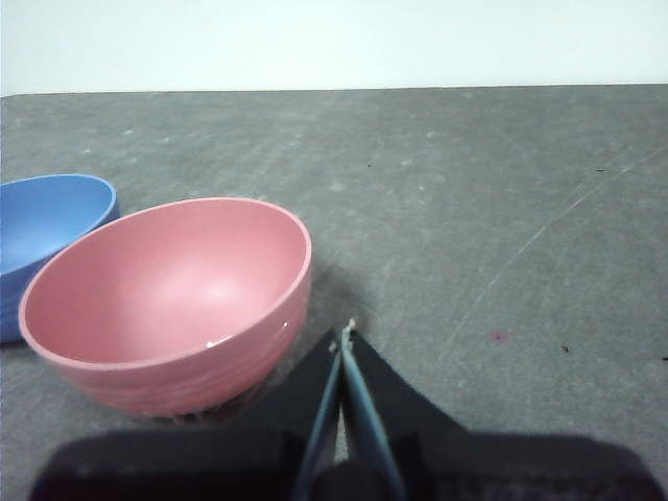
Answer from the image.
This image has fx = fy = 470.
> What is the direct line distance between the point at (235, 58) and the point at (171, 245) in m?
0.570 m.
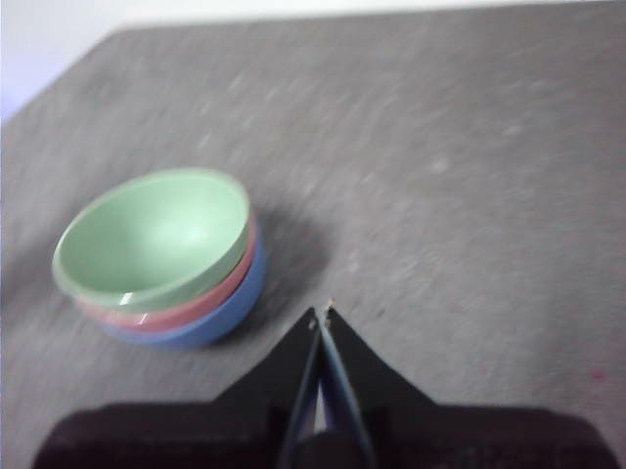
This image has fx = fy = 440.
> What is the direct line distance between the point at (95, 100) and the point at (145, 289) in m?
0.483 m.
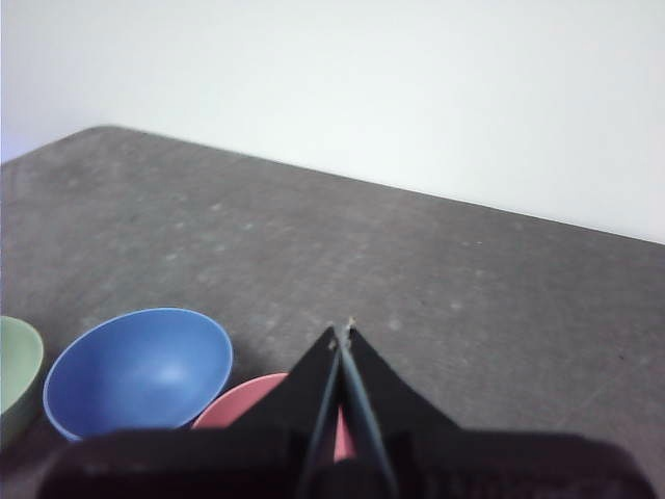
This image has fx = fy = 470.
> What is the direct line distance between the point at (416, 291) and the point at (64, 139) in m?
0.768 m.
